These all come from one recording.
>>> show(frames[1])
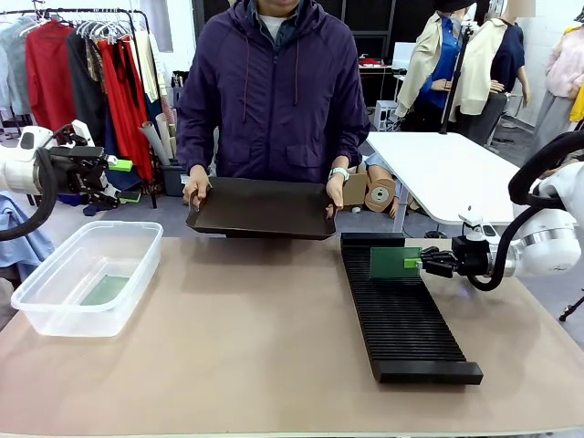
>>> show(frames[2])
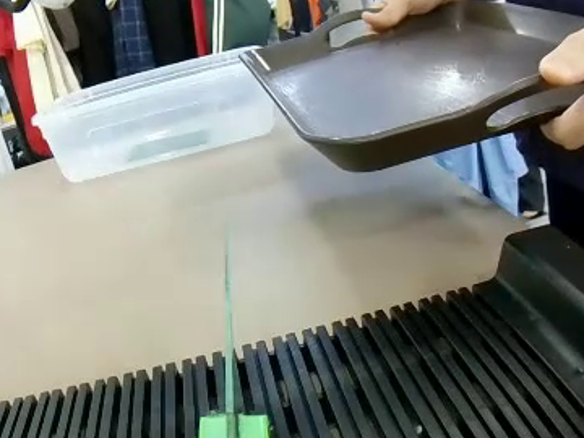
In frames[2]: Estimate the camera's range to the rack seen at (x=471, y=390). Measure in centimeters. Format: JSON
{"estimate_cm": 23.6}
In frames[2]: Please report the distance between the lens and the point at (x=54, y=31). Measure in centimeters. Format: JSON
{"estimate_cm": 178.6}
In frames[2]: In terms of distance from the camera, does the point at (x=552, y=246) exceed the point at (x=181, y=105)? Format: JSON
{"estimate": false}
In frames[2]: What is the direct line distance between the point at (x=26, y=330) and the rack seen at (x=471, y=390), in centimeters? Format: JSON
{"estimate_cm": 31.4}
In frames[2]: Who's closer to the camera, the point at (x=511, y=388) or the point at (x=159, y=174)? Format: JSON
{"estimate": "point at (x=511, y=388)"}
